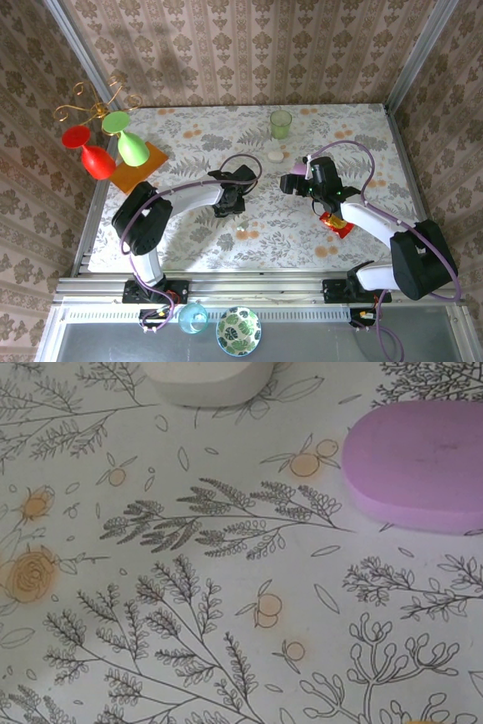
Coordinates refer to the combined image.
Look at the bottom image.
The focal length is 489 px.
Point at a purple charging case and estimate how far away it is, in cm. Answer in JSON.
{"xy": [443, 464], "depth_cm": 15.4}
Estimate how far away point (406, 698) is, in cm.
16.4
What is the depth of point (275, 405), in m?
0.215
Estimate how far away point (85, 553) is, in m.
0.233
